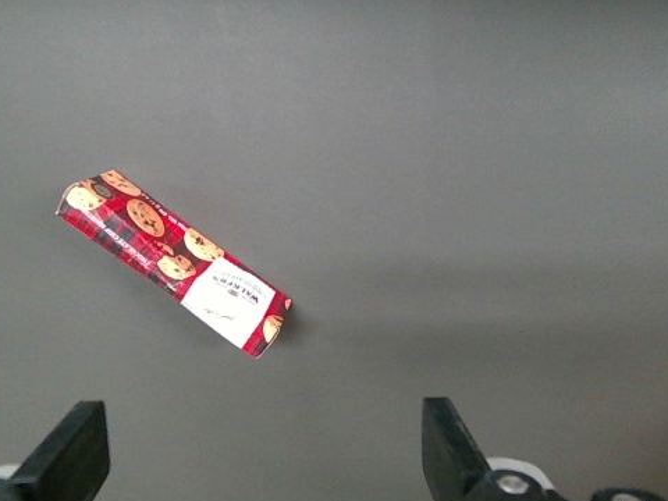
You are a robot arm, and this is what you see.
The distance between the lens and the spot at (50, 212) is 53.7 centimetres.
Measured point to point, the spot at (50, 212) and the spot at (395, 476) are 47.4 centimetres apart.
The distance from the camera to the spot at (547, 468) is 63.2 centimetres.
The scene depth at the spot at (395, 476) is 62.4 centimetres.
distance from the spot at (102, 103) to the spot at (2, 281) is roughly 21.7 centimetres
